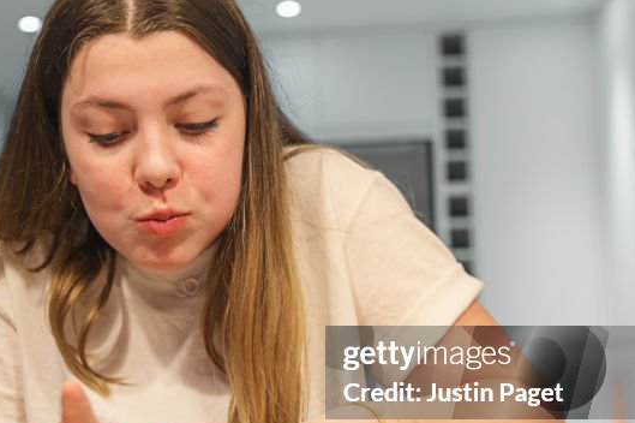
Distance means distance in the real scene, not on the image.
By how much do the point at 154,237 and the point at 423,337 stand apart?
24cm

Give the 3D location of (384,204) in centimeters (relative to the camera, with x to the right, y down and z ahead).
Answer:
(6, -1, 89)

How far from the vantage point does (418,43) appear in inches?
172

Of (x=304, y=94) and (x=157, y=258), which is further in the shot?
(x=304, y=94)

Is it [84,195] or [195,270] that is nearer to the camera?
[84,195]

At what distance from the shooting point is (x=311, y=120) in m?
4.26

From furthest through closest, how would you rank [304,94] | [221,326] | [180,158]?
[304,94]
[221,326]
[180,158]

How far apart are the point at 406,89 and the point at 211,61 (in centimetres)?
363

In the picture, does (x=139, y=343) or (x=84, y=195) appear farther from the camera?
(x=139, y=343)

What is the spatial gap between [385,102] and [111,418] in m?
3.58

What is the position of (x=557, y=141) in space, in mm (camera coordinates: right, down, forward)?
(1015, -298, 4397)

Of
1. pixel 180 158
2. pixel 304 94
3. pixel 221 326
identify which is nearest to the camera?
pixel 180 158

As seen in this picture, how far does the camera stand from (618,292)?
164 inches

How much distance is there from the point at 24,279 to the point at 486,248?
11.8 feet

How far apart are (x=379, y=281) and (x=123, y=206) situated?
0.83 ft

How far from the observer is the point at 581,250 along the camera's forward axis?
436 centimetres

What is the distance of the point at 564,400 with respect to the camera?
812 mm

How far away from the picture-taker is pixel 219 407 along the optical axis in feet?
2.77

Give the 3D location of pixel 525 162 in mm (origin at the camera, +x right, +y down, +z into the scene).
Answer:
(878, -206, 4383)

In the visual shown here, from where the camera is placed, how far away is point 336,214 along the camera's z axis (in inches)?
34.6

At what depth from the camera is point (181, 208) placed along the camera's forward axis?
2.29 ft

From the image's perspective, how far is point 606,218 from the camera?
4.32 metres

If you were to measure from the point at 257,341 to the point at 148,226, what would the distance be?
14 centimetres
